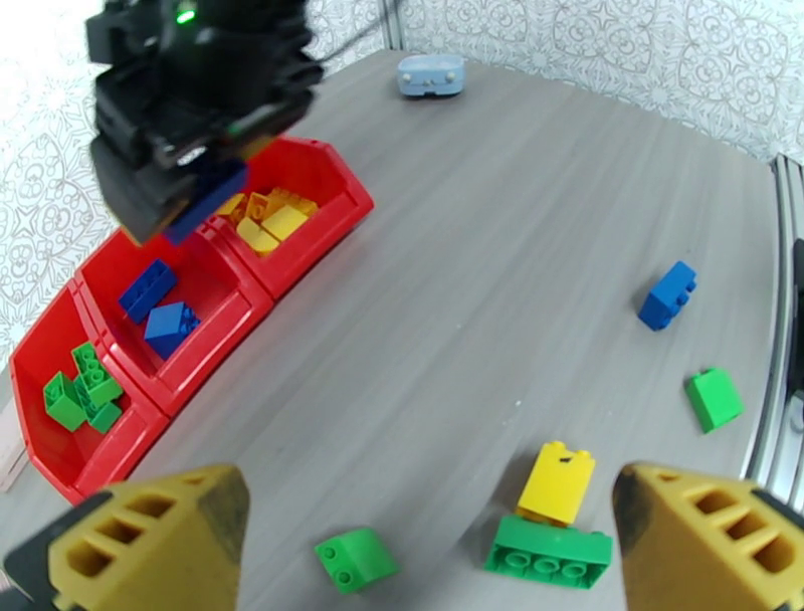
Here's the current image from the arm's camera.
Q1. Can you tell me whether the yellow brick at column 285, row 219 is more than 70 cm from the gripper's fingertips in a straight line? Reply YES or NO.
A1. NO

Q2. Along the camera's depth axis, is the green brick at column 529, row 550 closer or farther than the yellow brick at column 285, row 219?
A2. closer

Q3. Which way must the yellow brick at column 285, row 219 move to reach the yellow lego at column 551, row 499, left or right?
A3. right

